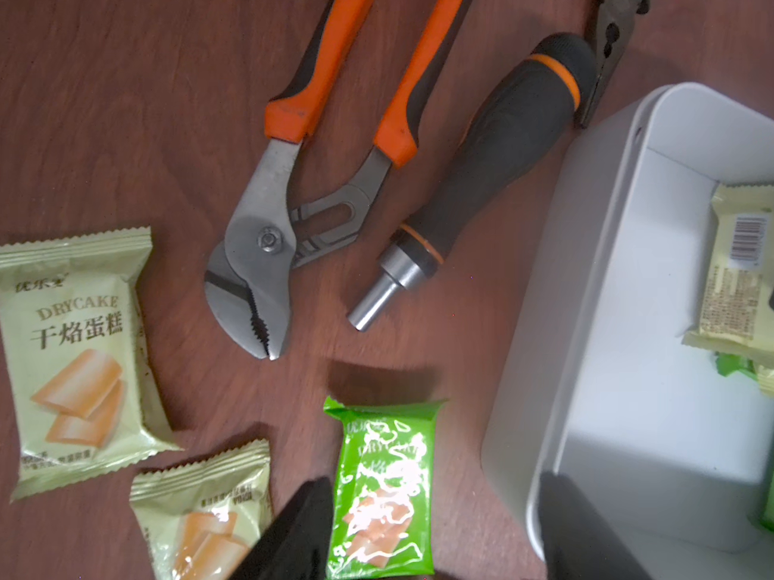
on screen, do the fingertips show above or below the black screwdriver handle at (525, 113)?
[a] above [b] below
[b]
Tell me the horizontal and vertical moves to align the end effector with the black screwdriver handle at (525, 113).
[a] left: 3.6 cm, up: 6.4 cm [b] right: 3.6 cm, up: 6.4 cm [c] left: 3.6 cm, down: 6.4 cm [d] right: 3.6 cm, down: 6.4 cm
[b]
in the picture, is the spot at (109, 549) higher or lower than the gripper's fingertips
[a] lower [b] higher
[a]
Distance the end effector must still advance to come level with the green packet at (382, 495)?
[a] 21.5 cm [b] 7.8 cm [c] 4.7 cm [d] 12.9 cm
[c]
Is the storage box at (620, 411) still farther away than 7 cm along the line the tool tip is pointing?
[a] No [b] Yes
[b]
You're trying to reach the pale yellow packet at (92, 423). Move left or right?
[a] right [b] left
[b]
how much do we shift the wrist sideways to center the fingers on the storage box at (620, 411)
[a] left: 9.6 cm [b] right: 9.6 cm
[b]
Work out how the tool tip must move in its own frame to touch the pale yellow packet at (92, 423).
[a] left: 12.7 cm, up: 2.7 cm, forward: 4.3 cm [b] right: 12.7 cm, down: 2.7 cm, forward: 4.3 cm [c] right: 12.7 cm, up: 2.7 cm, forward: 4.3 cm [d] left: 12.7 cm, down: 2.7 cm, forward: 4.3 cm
[d]
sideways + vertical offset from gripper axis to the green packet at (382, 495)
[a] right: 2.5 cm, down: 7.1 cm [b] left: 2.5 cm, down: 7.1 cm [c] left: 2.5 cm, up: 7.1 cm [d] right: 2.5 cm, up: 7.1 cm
[b]
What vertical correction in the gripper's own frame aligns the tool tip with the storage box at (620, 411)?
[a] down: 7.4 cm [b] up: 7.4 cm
[a]
